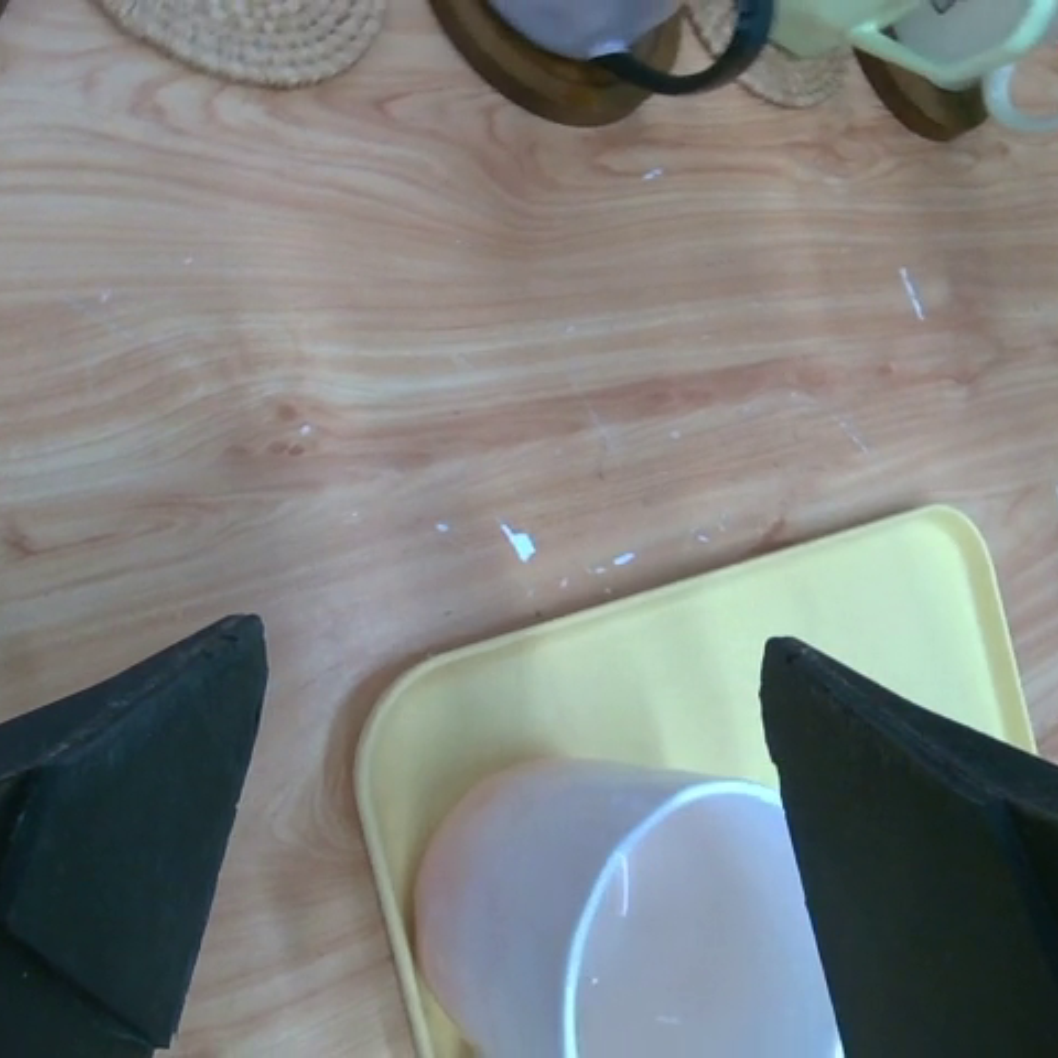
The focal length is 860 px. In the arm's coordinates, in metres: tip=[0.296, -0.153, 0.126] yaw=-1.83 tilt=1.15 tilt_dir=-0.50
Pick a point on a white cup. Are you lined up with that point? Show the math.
White cup: at (547, 909)
Where the gripper would land if lowered straight down: (324, 670)
Error right in the image: about 0.032 m
Error up in the image: about -0.053 m
Image right, in the arm's axes = (cos(yaw), sin(yaw)) = (cos(-1.83), sin(-1.83)) = (-0.256, -0.967)
Image up, in the arm's axes = (-sin(yaw), cos(yaw)) = (0.967, -0.256)
Move = error right * image right + error up * image up = 0.032 * (-0.256, -0.967) + (-0.053) * (0.967, -0.256) = (-0.059, -0.017) m
New position = tip + move = (0.296, -0.153) + (-0.059, -0.017) = (0.237, -0.170) m
Distance to move = sqrt((-0.059)^2 + (-0.017)^2) = 0.061 m
Lined up (within 0.02 m)? 0.061 >= 0.02, so no
